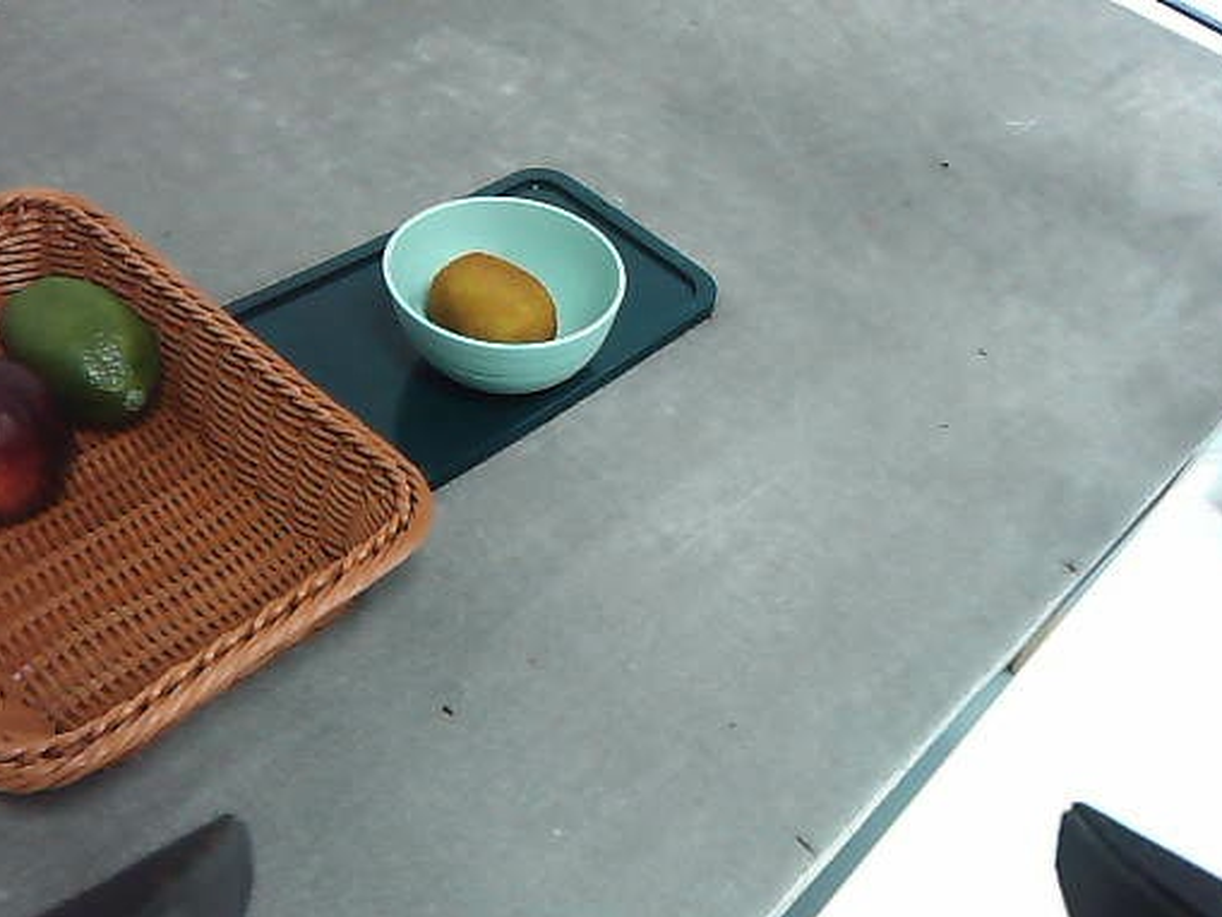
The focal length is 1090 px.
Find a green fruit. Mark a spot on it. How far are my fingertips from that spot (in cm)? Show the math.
Where the fingertips would meet: at (667, 838), depth ≈ 12.3 cm
Green fruit: at (68, 325), depth ≈ 47.5 cm
Forward = object depth - fingertip depth = 47.5 - 12.3 = 35.2 cm
Right of the fingertips ≈ -25.7 cm
Down from the fingertips ≈ -13.9 cm
Straight-line distance = sqrt(forward^2 + right^2 + down^2) = sqrt(35.2^2 + (-25.7)^2 + (-13.9)^2) = 45.7 cm
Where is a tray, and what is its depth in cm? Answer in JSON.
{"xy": [322, 318], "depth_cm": 59.1}
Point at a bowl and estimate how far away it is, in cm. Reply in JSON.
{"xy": [531, 234], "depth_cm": 59.6}
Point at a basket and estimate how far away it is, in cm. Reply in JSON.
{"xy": [46, 642], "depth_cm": 43.9}
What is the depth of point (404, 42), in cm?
77.2
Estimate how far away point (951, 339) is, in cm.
65.5
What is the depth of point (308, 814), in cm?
42.1
